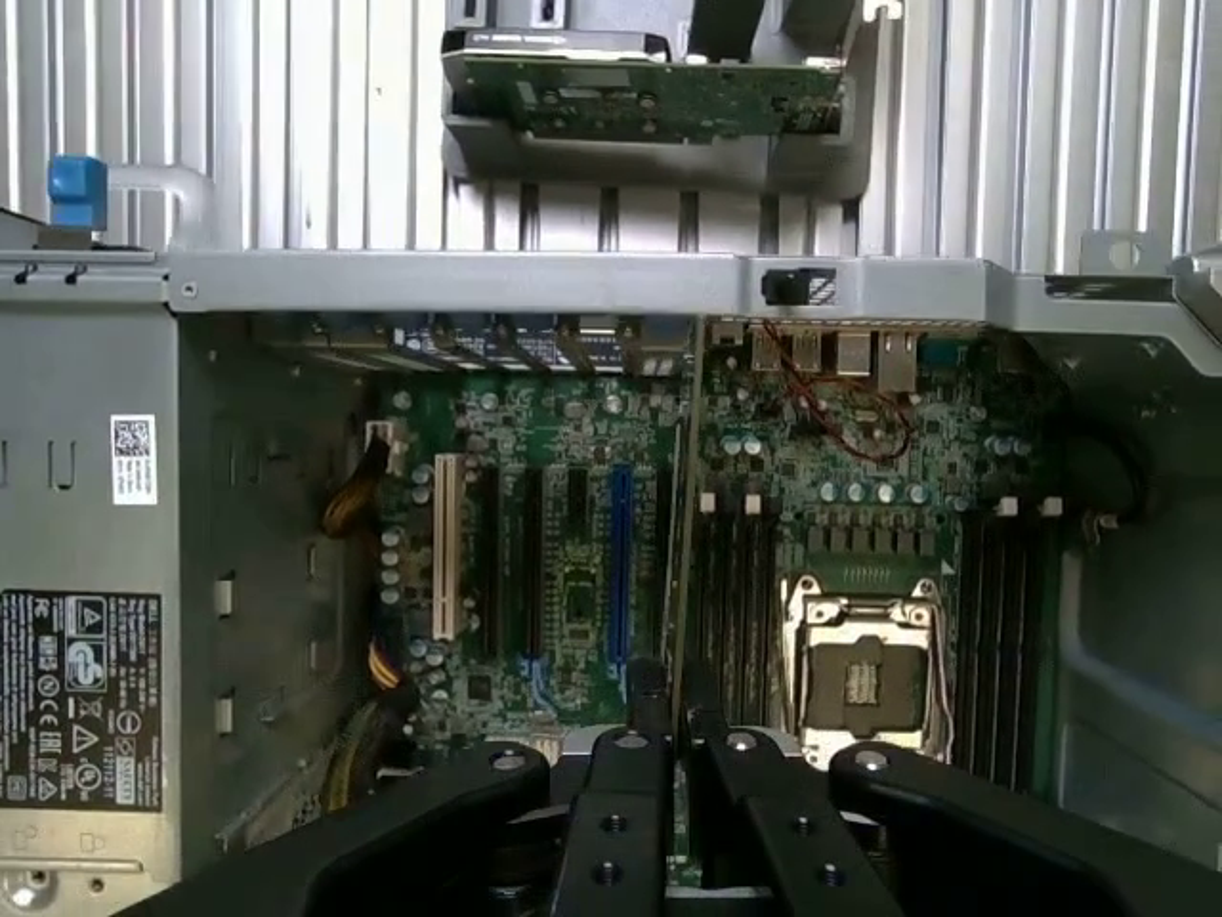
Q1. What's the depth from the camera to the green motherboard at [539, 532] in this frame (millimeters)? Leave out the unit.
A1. 345

